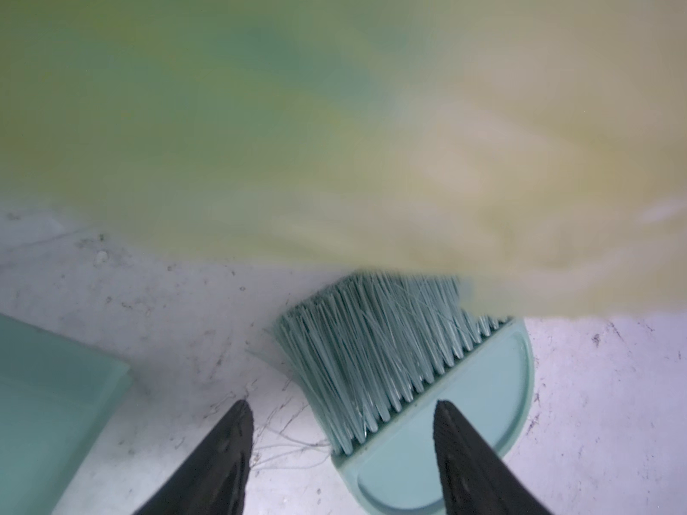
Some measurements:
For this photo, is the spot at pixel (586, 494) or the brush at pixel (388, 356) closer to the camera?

the brush at pixel (388, 356)

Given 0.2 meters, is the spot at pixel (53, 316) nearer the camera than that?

yes

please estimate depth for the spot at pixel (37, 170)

0.102 meters

